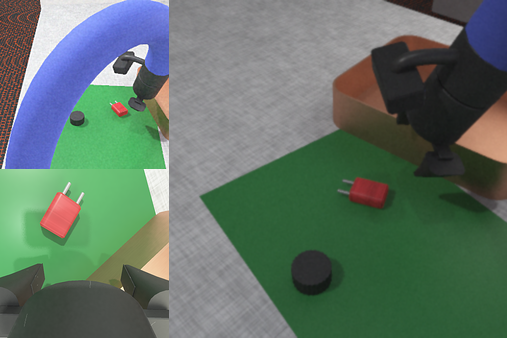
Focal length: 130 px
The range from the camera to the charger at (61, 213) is 14.8 cm.
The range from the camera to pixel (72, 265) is 18.3 cm.
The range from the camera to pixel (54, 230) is 14.9 cm.
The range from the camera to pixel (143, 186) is 19.3 cm.
